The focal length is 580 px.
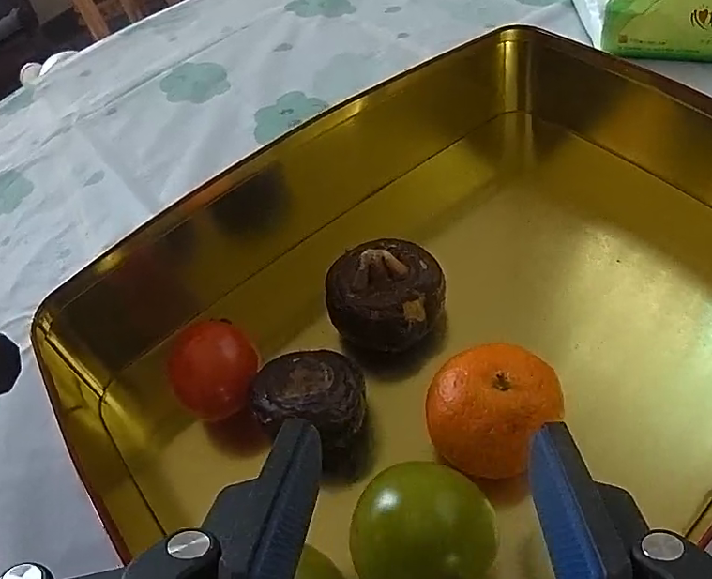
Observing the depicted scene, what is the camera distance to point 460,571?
0.399 ft

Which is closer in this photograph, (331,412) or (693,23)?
(331,412)

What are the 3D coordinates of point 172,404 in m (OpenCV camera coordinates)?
(-0.066, 0.040, 0.195)

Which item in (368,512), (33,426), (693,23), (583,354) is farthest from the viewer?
(693,23)

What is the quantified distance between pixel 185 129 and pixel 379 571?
27.0 centimetres

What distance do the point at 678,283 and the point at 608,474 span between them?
8.2 cm

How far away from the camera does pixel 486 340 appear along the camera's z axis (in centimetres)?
19.1

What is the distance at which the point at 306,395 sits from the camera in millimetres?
163

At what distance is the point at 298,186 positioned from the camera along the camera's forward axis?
21.7cm

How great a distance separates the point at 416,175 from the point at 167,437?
150 millimetres

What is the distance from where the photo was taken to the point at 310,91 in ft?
1.044

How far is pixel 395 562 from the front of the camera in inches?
4.83

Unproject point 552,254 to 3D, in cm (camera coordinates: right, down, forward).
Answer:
(7.4, -1.3, 20.9)

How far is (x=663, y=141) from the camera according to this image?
20.9 centimetres

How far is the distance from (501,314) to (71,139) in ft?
0.990

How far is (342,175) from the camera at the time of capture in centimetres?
22.8

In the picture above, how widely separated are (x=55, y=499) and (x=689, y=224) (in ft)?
0.871

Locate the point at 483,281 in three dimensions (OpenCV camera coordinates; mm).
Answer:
(46, -3, 206)

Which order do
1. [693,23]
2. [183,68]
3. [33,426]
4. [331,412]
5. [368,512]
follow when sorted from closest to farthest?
[368,512]
[331,412]
[33,426]
[693,23]
[183,68]

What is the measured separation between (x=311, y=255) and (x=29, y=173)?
0.226 metres

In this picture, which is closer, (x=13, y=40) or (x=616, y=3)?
(x=616, y=3)

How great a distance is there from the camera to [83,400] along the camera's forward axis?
182 mm

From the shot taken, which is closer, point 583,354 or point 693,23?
point 583,354
